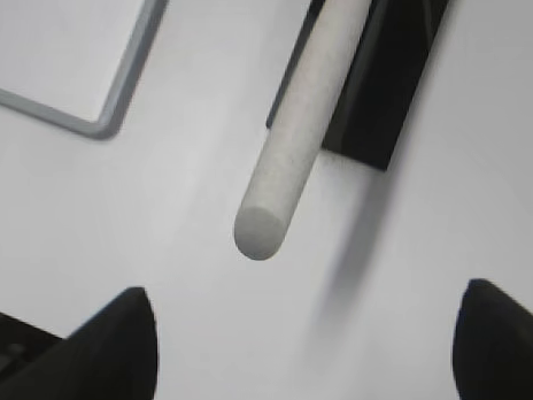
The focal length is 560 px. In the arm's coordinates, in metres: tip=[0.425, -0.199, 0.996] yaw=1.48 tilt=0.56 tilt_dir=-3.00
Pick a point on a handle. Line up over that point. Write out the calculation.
Handle: at (303, 117)
Going straight down, the gripper lands at: (353, 295)
Offset right in the image ≈ -0.009 m
Offset up in the image ≈ 0.065 m
Image right, in the arm's axes = (cos(yaw), sin(yaw)) = (cos(1.48), sin(1.48)) = (0.091, 0.996)
Image up, in the arm's axes = (-sin(yaw), cos(yaw)) = (-0.996, 0.091)
Move = offset right × image right + offset up × image up = -0.009 × (0.091, 0.996) + 0.065 × (-0.996, 0.091) = (-0.066, -0.003) m
Goal = tip + move = (0.425, -0.199) + (-0.066, -0.003) = (0.359, -0.202) m
Distance to move = √((-0.066)² + (-0.003)²) = 0.066 m
Lined up before moving (within 0.02 m)? 0.066 ≥ 0.02, so no
